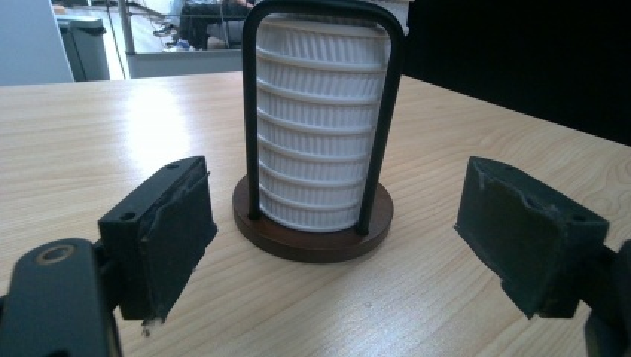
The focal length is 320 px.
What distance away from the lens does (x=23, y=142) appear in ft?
0.896

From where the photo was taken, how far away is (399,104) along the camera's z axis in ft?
1.500

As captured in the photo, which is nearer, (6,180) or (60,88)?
(6,180)

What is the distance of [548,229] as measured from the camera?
0.071m

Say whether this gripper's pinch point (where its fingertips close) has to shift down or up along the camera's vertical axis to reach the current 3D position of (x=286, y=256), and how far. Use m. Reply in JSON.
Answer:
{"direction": "down", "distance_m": 0.036}

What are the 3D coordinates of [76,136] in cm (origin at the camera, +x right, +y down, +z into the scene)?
(-21.6, -3.9, 29.0)

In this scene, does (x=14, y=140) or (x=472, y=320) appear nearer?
(x=472, y=320)

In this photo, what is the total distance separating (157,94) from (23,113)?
5.22 inches

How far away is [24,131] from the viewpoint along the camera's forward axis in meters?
0.289

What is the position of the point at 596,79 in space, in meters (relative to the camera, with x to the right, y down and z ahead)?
(0.470, -0.166, 0.537)

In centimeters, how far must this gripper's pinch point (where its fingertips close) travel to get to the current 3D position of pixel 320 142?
5.2

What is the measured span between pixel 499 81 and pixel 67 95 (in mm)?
723

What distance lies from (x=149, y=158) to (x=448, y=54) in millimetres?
677

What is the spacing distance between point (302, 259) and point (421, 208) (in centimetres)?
10.5

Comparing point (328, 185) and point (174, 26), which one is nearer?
point (328, 185)

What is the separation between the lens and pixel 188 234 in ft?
0.290

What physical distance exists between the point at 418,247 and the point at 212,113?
0.272 m

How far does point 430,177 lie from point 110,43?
2453mm

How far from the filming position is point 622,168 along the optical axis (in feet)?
1.069

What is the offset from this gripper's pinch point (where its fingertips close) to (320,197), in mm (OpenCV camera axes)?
(-7, 3, 61)

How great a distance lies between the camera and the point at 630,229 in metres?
0.234

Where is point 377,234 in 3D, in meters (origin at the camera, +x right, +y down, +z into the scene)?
(0.036, 0.033, 0.191)

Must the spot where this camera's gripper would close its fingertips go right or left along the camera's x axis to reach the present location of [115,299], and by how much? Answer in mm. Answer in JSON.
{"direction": "left", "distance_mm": 53}

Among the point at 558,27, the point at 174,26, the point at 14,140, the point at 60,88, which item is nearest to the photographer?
the point at 14,140

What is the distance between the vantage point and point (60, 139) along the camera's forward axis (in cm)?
28.4

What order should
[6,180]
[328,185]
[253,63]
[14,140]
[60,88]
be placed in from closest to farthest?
1. [253,63]
2. [328,185]
3. [6,180]
4. [14,140]
5. [60,88]

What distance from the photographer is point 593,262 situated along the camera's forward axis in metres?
0.068
